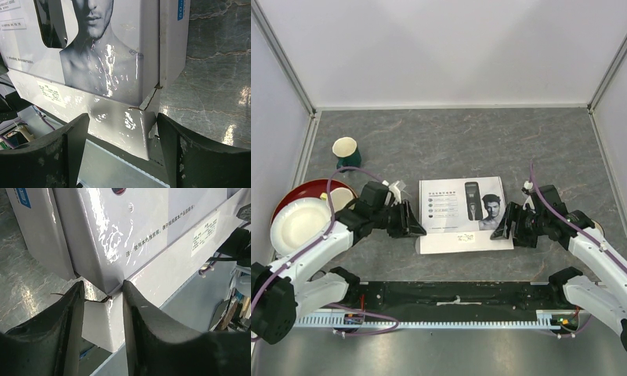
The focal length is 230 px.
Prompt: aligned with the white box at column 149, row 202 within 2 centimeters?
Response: No.

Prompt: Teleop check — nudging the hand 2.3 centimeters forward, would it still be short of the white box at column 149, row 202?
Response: Yes.

